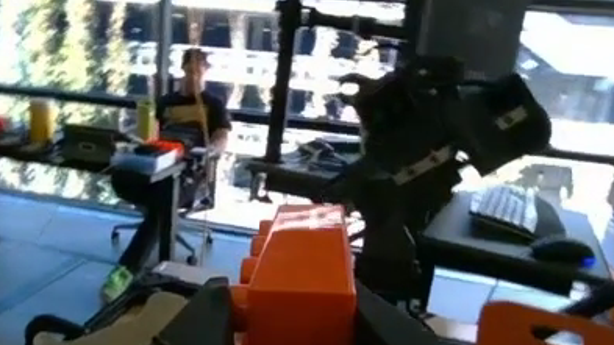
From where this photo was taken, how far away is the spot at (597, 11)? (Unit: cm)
Roughly 328.4cm.
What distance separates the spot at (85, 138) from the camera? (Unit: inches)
Estimated at 81.5in.
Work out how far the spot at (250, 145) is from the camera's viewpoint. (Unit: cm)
Approximately 352.7cm.
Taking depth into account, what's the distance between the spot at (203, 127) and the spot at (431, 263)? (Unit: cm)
Roughly 199.5cm in a straight line.
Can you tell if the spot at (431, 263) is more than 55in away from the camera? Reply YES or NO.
NO
